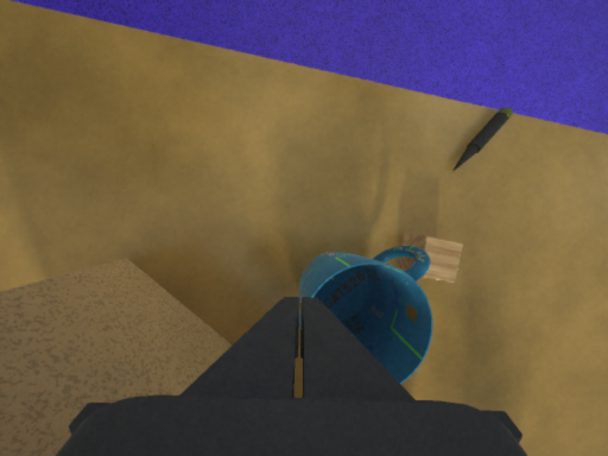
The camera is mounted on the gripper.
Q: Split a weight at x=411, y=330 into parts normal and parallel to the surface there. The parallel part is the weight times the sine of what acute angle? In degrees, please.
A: 87
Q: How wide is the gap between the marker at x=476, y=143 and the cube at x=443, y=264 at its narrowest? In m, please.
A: 0.075
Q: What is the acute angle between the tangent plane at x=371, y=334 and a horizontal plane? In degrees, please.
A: 85
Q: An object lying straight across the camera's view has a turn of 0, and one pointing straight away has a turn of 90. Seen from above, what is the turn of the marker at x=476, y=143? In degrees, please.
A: 47
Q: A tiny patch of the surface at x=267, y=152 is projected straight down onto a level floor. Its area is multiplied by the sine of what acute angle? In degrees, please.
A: 90
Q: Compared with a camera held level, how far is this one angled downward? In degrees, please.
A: 83
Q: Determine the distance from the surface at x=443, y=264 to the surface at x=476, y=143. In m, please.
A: 0.134
